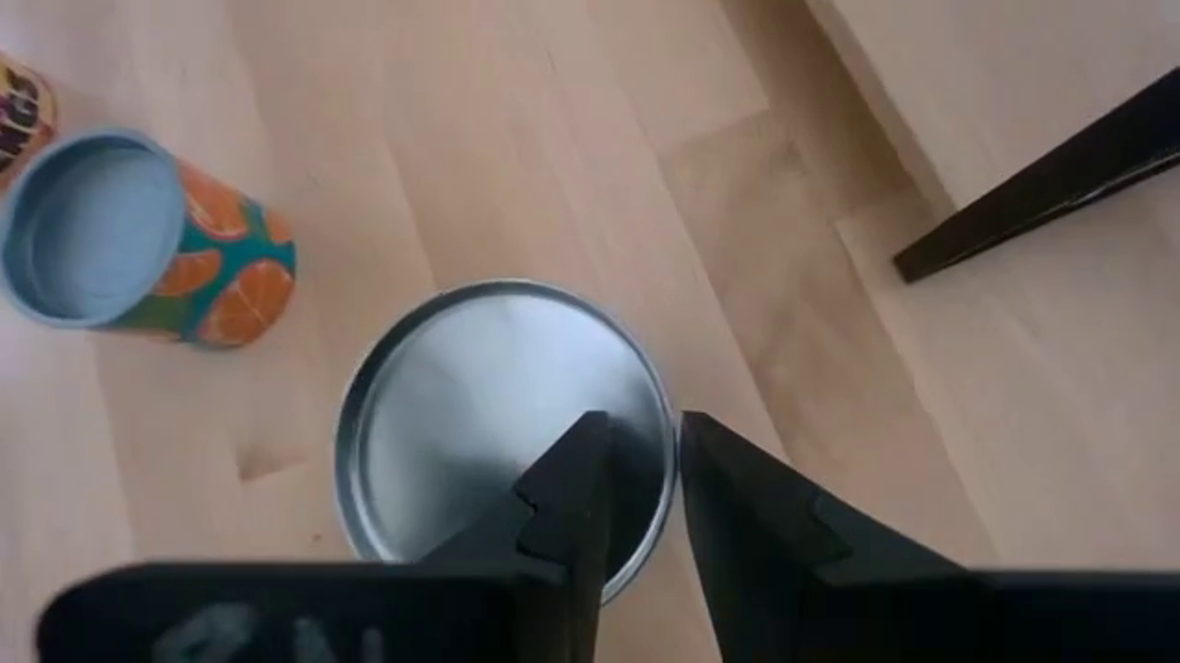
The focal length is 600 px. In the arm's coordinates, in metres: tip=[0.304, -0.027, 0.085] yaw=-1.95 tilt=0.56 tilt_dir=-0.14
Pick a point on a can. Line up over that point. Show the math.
Can: pixel (144, 255)
Spot straight below the gripper: (647, 432)
Offset right in the picture ≈ -0.152 m
Offset up in the picture ≈ 0.052 m
Picture right, in the arm's axes = (cos(yaw), sin(yaw)) = (cos(-1.95), sin(-1.95)) = (-0.370, -0.929)
Picture up, in the arm's axes = (-sin(yaw), cos(yaw)) = (0.929, -0.370)
Move = offset right × picture right + offset up × picture up = -0.152 × (-0.370, -0.929) + 0.052 × (0.929, -0.370) = (0.105, 0.122) m
Goal = tip + move = (0.304, -0.027) + (0.105, 0.122) = (0.409, 0.095) m
Length of the move = √(0.105² + 0.122²) = 0.161 m
Already lined up (within 0.02 m)? 0.161 ≥ 0.02, so no
